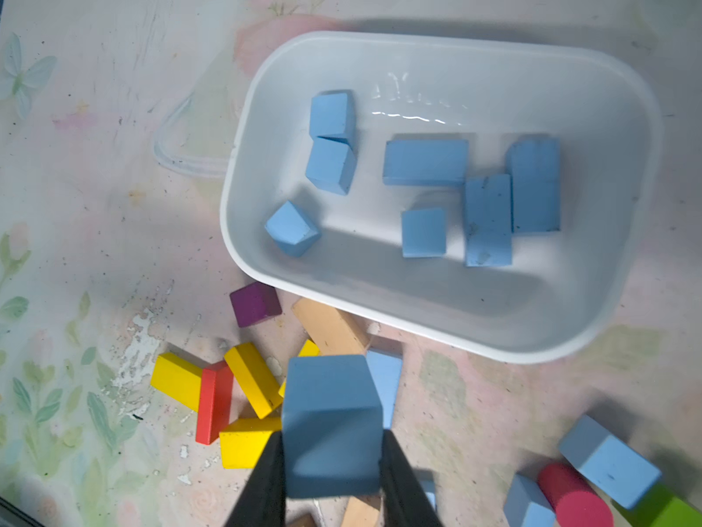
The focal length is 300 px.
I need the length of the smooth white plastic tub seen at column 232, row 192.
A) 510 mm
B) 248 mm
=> B)
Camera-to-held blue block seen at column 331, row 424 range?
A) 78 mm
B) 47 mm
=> A)
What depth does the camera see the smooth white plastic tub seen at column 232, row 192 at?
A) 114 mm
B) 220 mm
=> B)
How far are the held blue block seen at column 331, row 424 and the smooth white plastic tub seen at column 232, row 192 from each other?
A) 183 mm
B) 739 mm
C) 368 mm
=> A)
